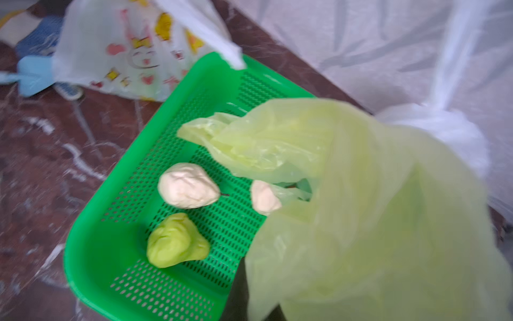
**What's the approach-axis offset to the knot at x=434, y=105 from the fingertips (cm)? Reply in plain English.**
Counting only the direction the gripper points, the knot at x=434, y=105 is ahead of the jaw tips by 18 centimetres.

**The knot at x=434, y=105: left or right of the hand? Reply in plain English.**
With respect to the fingers, the knot at x=434, y=105 is located on the right.

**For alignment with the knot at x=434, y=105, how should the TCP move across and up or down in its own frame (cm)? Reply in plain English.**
To line the gripper up with the knot at x=434, y=105 in its own frame, it should move 24 centimetres right and 4 centimetres up.

